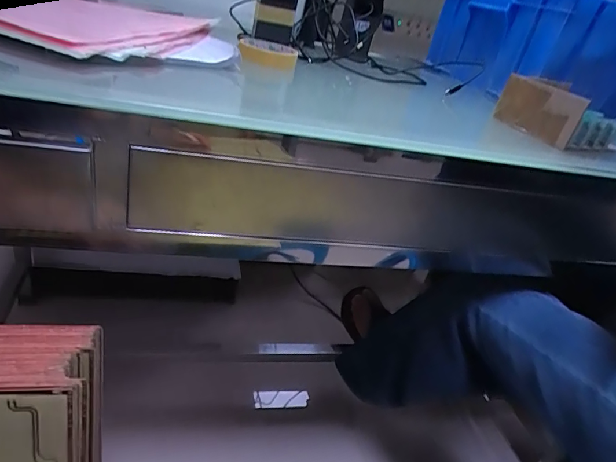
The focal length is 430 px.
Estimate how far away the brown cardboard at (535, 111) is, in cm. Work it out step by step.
Opposite edges: (504, 86), (578, 123)
Real span ≈ 10.4 cm
Span in pixels = √((578 − 504)² + (123 − 86)²) = 83 px
Depth = focal length × real span ÷ span in pixels = 430 × 10.4 ÷ 83 = 53.9 cm
